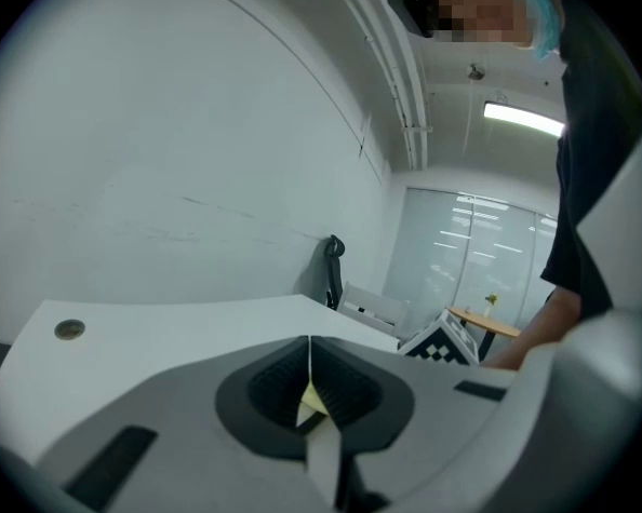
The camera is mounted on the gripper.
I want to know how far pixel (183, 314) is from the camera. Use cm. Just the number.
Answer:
31.1
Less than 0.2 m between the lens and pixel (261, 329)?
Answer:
nope
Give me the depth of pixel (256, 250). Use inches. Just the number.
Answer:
31.5
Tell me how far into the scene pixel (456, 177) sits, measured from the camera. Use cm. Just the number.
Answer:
197.0
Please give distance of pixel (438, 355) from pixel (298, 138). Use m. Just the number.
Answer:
1.095
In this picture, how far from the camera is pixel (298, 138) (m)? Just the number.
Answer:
0.838
